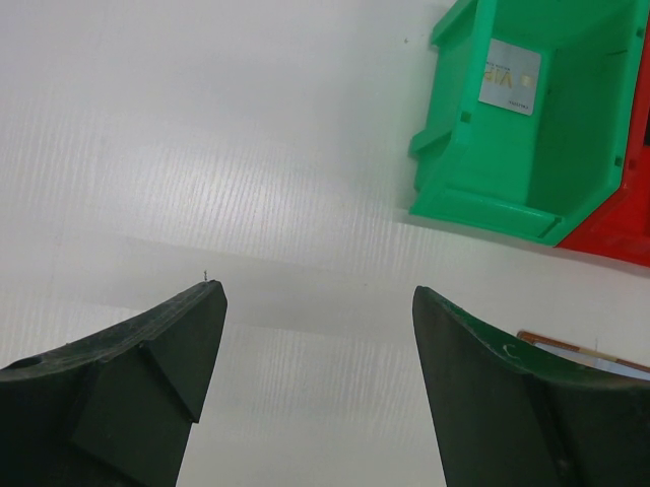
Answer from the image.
Between point (177, 440) and point (417, 408), which is at greater depth?
point (417, 408)

Give me the depth of point (523, 82). Give it in inches. A rough figure will do. Just the number.
13

Is point (74, 197) nearer to the camera than point (55, 403), or the other way round?
point (55, 403)

From the camera, how far is point (252, 265) in inches? A rough figure will do. Just the number.
11

Can you tell how far point (509, 115) is from the camera in inches? A rough figure will do. Just the number.
13

Report the point-to-point distance between point (74, 197) and point (509, 115). Give it in inches. A rough figure will do. Just the number.
13

I need the actual distance from point (177, 440) to point (417, 408), not the on-screen one. Give it in inches. A rough figure will do. Just the number.
10

What is the true 3D distance from point (55, 403) to point (252, 265) in inches? A rough figure will do. Just the number.
9

